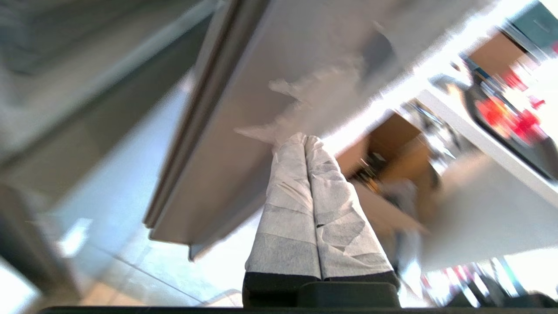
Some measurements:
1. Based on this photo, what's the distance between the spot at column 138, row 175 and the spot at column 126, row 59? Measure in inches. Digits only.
7.0
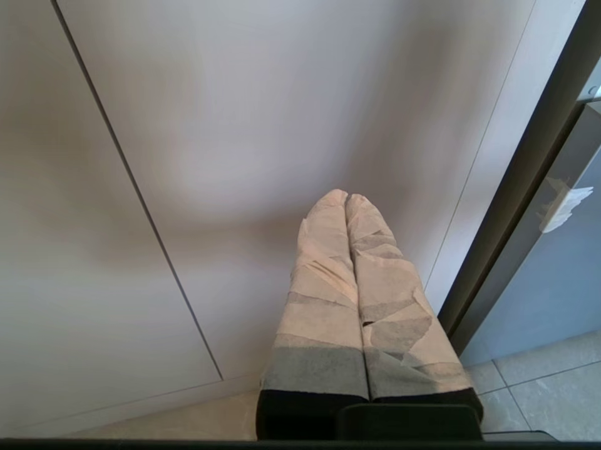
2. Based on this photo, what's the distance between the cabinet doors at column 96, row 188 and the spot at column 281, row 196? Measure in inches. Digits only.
8.6
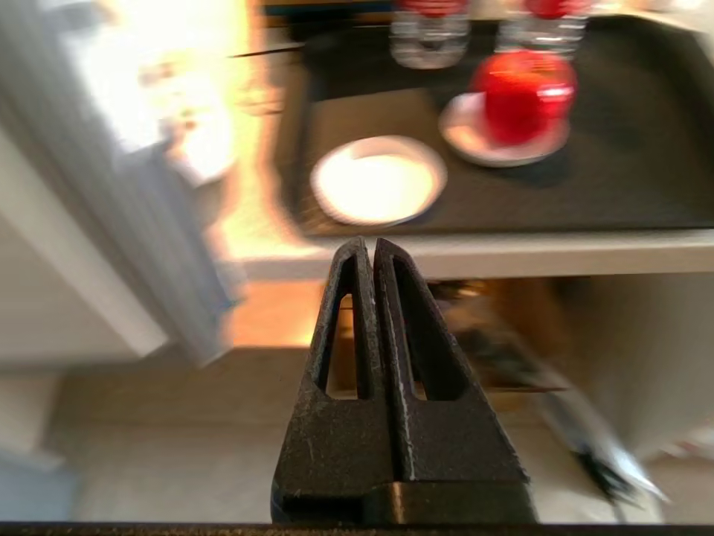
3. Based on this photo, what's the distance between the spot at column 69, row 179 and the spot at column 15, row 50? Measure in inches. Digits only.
2.9
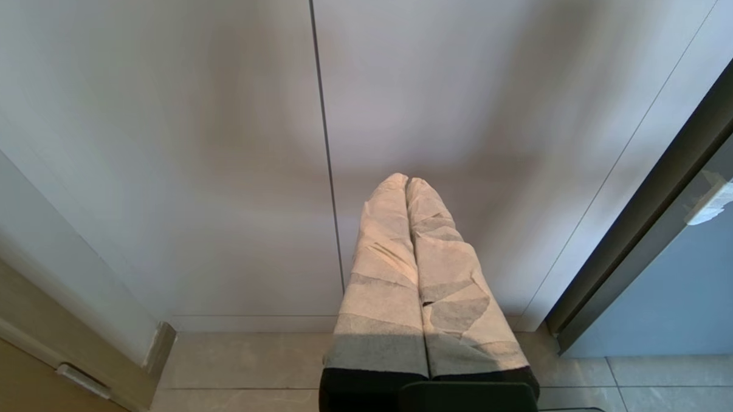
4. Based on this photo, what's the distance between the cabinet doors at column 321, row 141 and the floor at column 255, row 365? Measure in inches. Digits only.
27.7
